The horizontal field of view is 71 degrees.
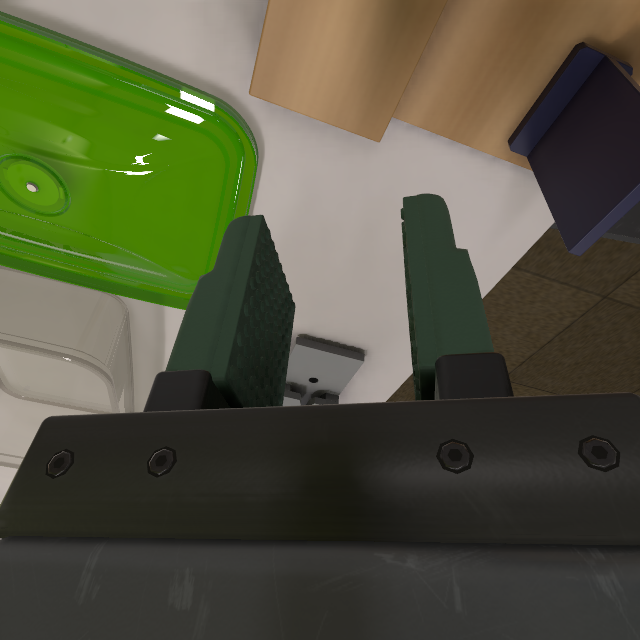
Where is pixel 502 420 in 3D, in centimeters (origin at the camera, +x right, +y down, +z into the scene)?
(2.5, 1.4, 6.3)

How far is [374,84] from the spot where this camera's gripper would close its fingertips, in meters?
0.09

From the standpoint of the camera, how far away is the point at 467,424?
0.207ft

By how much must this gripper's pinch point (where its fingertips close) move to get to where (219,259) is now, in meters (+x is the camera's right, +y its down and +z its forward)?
(-0.031, 0.003, -0.020)

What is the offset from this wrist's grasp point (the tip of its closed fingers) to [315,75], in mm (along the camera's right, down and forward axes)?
(-8, -80, 49)

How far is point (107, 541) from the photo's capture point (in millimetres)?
63

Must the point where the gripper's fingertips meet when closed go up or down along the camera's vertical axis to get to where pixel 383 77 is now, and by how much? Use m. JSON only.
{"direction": "up", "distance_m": 0.079}

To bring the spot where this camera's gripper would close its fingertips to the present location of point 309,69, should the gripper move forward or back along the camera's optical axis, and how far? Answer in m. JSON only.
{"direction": "forward", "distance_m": 0.048}

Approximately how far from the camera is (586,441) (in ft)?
0.19

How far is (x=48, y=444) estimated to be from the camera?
0.245 ft

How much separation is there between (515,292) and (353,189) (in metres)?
1.24

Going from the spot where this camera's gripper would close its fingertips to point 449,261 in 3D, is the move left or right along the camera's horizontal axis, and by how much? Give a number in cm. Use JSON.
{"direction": "right", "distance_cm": 2.1}

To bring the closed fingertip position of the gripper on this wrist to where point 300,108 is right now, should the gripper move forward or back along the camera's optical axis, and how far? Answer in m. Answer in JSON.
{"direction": "forward", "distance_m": 0.060}

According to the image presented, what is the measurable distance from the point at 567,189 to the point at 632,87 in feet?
0.13

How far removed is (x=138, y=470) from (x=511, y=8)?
21.7 cm

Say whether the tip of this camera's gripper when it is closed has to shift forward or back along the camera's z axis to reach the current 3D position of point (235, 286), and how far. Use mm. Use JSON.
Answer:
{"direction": "back", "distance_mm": 28}

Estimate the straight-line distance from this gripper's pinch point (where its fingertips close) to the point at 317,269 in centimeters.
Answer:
18.1

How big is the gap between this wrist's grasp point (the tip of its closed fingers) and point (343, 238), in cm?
16.2

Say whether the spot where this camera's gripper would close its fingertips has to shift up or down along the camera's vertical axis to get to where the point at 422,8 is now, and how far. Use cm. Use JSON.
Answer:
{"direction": "up", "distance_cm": 9.3}

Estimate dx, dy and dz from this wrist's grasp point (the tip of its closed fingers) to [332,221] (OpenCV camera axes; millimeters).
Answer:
(1, -43, 148)
